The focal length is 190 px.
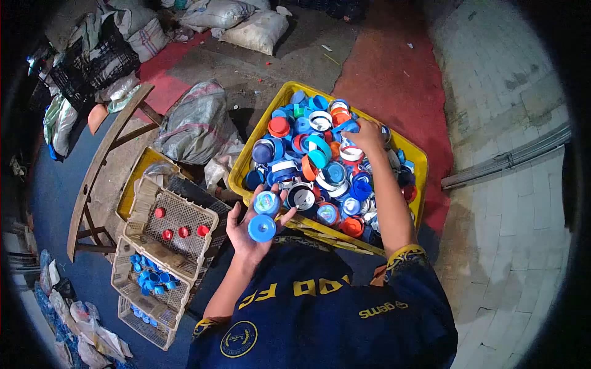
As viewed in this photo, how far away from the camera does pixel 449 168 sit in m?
1.549

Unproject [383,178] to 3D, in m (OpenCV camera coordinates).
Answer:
(0.216, -0.016, 0.398)

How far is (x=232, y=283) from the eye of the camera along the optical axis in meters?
0.358

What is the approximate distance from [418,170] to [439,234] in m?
1.524

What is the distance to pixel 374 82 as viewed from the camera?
1921 mm

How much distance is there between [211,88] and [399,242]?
56.25 inches

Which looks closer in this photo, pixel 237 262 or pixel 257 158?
pixel 237 262

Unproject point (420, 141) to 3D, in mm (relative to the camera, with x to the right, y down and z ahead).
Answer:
(1537, -513, 1771)

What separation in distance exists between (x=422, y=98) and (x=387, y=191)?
2516 millimetres

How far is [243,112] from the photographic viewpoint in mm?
2084

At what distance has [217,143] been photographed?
1240 millimetres

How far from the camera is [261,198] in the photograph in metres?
0.417

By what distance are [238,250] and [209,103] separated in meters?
1.132

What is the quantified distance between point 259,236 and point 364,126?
1.249 feet

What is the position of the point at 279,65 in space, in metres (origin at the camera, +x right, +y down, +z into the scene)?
(-0.108, -1.337, 1.794)

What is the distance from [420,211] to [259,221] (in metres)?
0.549

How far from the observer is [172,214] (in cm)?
89.7

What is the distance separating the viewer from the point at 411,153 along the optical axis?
2.059ft

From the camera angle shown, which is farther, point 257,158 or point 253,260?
point 257,158

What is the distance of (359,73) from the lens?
1.948m
